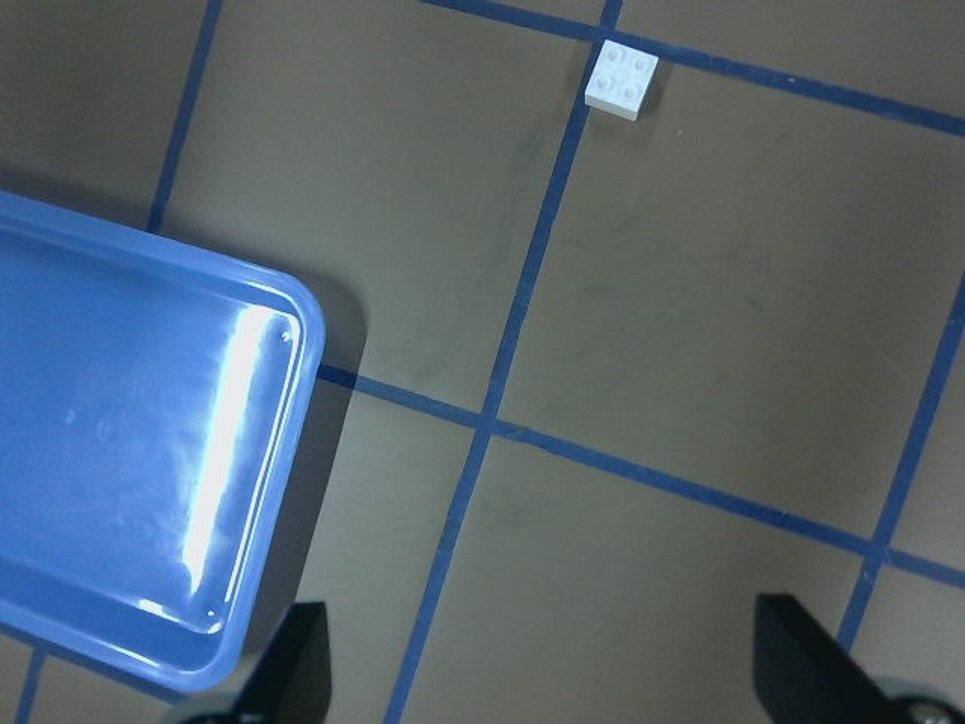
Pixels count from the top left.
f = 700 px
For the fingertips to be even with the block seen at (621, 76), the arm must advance 0.25 metres.
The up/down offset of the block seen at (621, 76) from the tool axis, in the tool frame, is 0.19 metres up.
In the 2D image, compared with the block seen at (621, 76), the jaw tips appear lower.
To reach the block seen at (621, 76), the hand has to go right.
